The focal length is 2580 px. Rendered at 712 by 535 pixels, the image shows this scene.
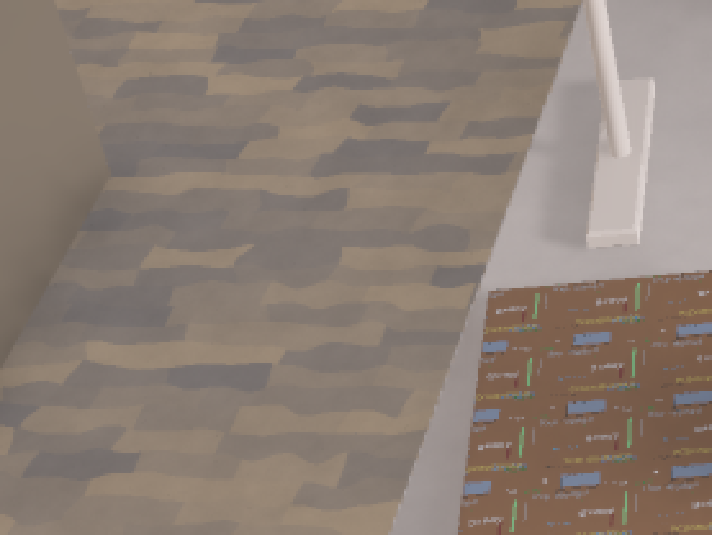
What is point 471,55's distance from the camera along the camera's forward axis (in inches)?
111.09

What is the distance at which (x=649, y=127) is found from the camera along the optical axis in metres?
1.555

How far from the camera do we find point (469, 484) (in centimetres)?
132.0

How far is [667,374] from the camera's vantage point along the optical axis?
4.452ft

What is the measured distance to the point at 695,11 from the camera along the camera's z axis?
166.6 centimetres

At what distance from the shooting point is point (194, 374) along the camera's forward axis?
2.469 meters

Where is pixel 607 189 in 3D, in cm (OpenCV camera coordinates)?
(14.7, -4.6, 150.8)

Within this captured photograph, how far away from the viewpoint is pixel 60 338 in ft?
8.399

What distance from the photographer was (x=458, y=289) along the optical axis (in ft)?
8.166
